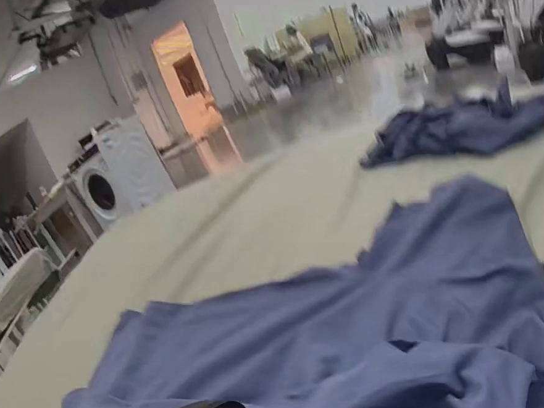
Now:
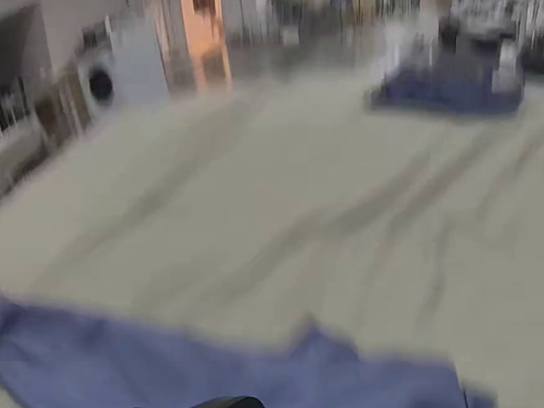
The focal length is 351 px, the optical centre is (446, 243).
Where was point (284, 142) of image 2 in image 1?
[268, 247]
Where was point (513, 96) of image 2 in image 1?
[540, 108]
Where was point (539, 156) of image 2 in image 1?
out of view
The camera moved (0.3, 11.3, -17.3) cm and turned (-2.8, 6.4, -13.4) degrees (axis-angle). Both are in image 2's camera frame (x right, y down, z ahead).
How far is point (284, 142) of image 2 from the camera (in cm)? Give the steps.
In image 1: (268, 247)
Lens distortion: too large to triangulate
Estimated depth ≈ 63.0 cm
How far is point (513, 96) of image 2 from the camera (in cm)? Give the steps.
In image 1: (540, 108)
Lens distortion: too large to triangulate
Estimated depth ≈ 80.3 cm
